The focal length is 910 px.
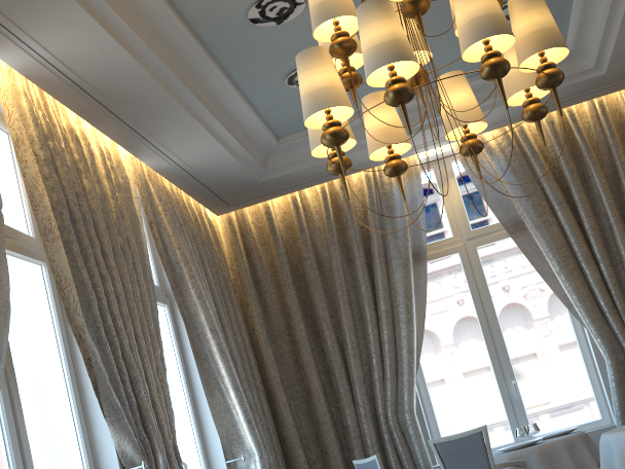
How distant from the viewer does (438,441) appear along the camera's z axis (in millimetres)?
6954

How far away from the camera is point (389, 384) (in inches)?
366

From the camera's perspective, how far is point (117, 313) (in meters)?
6.42

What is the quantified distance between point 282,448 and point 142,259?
306 cm

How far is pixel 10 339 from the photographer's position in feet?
21.4

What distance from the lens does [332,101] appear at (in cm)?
451

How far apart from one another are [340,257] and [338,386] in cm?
138

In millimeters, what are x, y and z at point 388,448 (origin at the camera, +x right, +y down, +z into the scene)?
(774, 2197, 9210)

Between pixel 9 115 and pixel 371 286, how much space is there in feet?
15.7

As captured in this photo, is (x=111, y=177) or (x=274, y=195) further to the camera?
(x=274, y=195)

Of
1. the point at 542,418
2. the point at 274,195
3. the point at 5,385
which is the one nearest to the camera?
the point at 5,385

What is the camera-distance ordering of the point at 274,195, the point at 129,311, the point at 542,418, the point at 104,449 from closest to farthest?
1. the point at 104,449
2. the point at 129,311
3. the point at 274,195
4. the point at 542,418

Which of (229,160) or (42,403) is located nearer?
(42,403)

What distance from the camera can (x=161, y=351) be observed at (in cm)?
704

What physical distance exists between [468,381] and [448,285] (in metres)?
1.75

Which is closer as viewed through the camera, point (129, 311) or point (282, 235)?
point (129, 311)

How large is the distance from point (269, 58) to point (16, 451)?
12.0ft

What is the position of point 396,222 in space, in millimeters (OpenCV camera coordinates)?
(893, -123, 9716)

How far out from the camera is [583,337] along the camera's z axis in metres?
9.52

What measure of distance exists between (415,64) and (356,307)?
566 centimetres

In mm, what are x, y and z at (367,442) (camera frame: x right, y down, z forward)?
(562, 2131, 9209)

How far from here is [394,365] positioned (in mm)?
9348

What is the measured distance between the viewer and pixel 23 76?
20.9 feet
